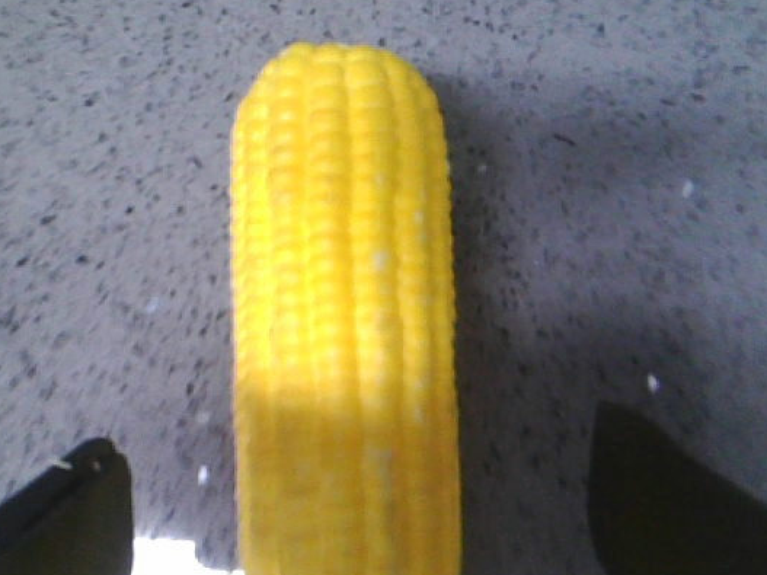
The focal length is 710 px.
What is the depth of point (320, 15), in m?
0.198
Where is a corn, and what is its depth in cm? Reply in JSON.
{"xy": [345, 396], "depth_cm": 13.6}
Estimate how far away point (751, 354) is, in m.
0.185
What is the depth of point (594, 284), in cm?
18.8
